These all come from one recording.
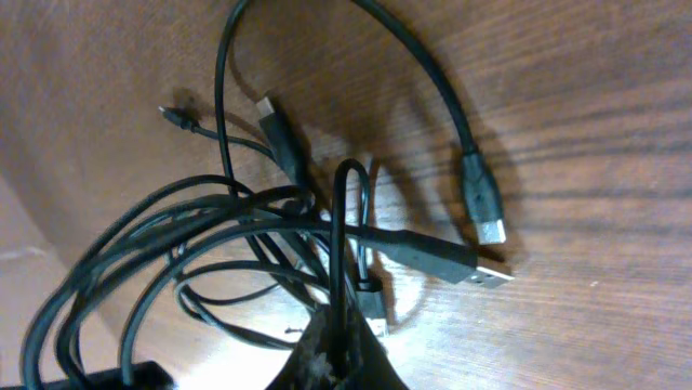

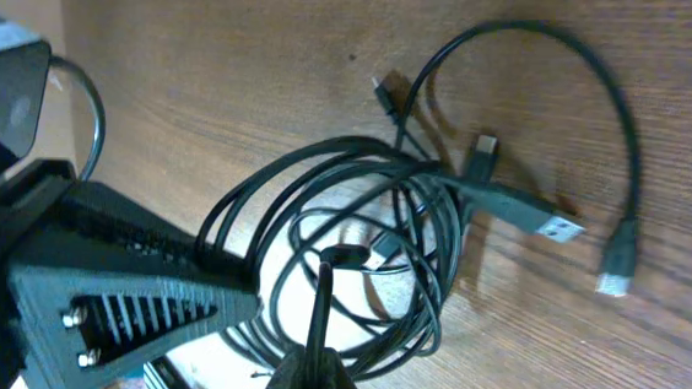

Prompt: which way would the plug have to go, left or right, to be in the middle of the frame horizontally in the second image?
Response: left

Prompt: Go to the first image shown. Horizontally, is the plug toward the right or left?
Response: right

